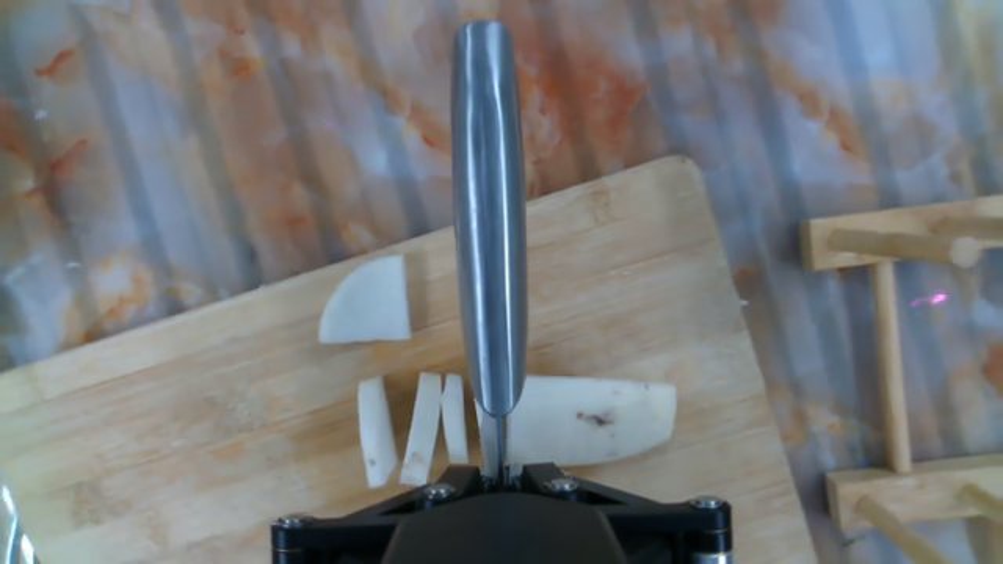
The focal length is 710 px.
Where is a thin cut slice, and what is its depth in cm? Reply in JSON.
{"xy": [373, 408], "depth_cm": 29.1}
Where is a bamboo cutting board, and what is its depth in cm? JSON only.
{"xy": [179, 431], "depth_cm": 31.8}
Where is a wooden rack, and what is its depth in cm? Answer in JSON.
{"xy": [948, 491], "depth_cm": 30.3}
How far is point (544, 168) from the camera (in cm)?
31.6
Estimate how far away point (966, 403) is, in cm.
31.3
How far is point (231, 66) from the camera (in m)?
0.321
